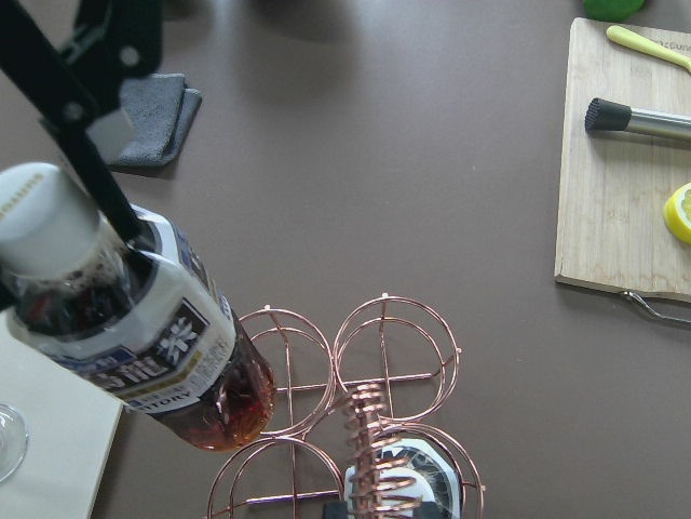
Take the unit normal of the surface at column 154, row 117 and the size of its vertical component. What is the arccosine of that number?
around 3 deg
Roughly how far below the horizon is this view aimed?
around 68 deg
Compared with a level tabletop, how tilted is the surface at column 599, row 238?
around 0 deg
